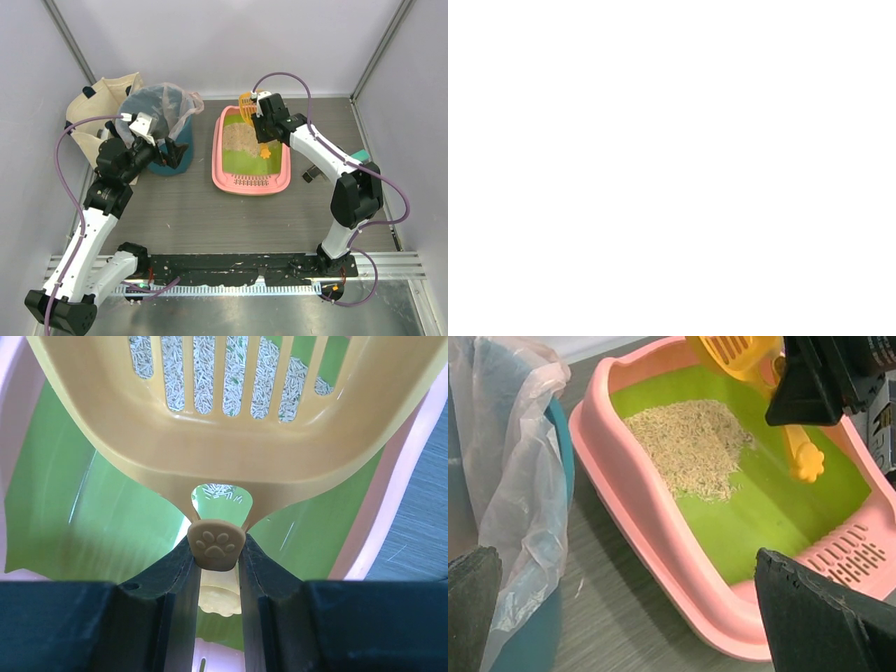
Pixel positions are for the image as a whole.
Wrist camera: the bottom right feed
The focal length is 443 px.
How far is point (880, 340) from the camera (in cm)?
30.1
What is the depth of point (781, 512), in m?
0.549
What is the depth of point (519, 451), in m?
0.221
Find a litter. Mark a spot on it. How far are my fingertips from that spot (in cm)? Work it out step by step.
Where the fingertips would meet: at (626, 558), depth ≈ 14.9 cm
Litter: at (686, 441), depth ≈ 58.8 cm
Forward = object depth - fingertip depth = 58.8 - 14.9 = 43.9 cm
Right of the fingertips ≈ 7.0 cm
Down from the fingertips ≈ -10.3 cm
Distance = √(forward² + right² + down²) = √(43.9² + 7.0² + (-10.3)²) = 45.6 cm
